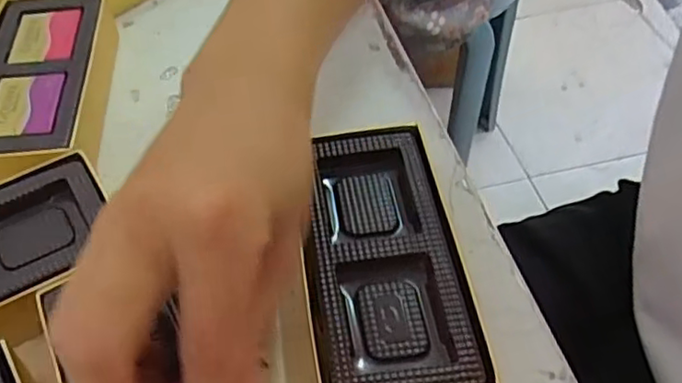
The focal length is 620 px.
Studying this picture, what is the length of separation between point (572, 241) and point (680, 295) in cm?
14.2

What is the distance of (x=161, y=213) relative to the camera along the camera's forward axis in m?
0.16

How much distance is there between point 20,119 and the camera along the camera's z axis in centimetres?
26.5

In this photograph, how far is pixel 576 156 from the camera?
1291 millimetres

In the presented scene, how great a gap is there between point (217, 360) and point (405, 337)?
7.7 cm

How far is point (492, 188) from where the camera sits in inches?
49.34

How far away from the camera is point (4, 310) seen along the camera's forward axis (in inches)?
8.13

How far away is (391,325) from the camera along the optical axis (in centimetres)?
21.8

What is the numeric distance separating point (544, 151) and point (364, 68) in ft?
3.38

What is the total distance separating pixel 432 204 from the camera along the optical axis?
256mm

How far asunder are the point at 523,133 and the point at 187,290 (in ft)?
4.13

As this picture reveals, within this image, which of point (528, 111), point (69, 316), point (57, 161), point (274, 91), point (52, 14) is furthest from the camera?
point (528, 111)

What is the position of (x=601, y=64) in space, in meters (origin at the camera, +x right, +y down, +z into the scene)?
(0.543, -0.265, 1.418)

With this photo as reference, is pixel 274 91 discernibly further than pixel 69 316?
Yes

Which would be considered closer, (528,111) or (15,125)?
(15,125)

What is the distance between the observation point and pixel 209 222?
0.518 ft

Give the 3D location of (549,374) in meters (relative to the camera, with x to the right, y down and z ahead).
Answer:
(0.074, 0.067, 0.235)

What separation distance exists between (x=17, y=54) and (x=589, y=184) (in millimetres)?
1162

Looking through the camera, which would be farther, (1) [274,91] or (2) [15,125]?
(2) [15,125]

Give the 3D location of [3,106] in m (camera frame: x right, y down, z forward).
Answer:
(-0.153, -0.039, 0.269)

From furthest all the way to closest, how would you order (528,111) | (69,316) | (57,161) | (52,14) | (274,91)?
(528,111)
(52,14)
(57,161)
(274,91)
(69,316)

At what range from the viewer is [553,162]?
1281 millimetres

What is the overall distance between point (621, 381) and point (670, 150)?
16.4cm
